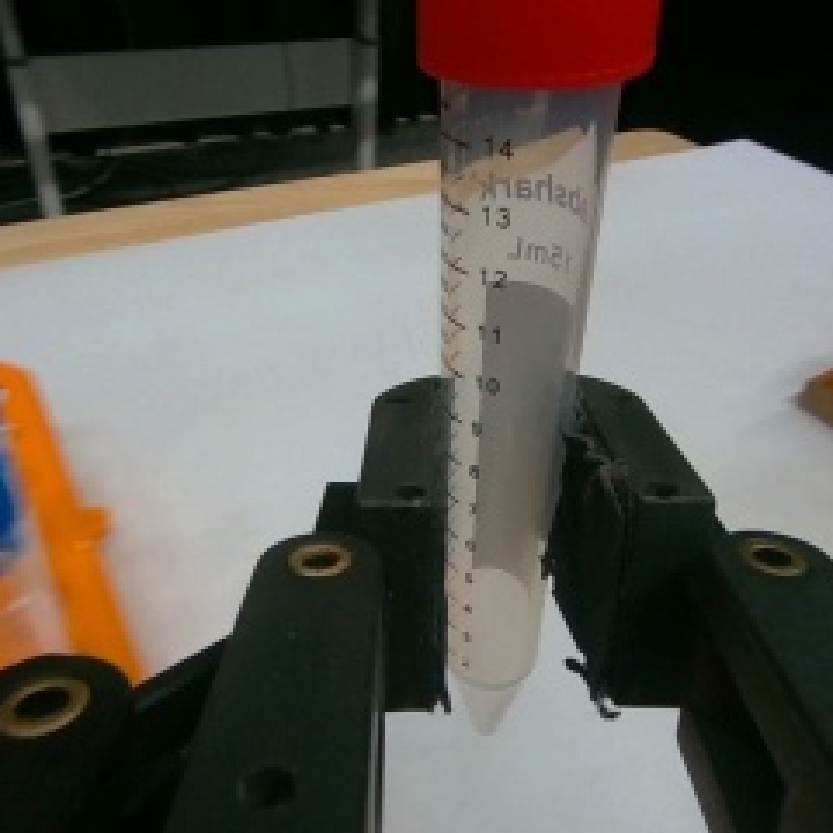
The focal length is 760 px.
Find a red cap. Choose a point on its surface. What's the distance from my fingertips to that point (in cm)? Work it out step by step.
Where the fingertips would meet: at (494, 467), depth ≈ 11.4 cm
Red cap: at (515, 43), depth ≈ 6.1 cm
Ahead = object depth - fingertip depth = 6.1 - 11.4 = -5.3 cm
Right of the fingertips ≈ -0.3 cm
Down from the fingertips ≈ -3.8 cm
Total distance = sqrt(ahead^2 + right^2 + down^2) = sqrt((-5.3)^2 + (-0.3)^2 + (-3.8)^2) = 6.5 cm
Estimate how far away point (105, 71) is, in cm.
156.0
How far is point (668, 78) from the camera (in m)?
1.369
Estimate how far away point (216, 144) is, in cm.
221.1
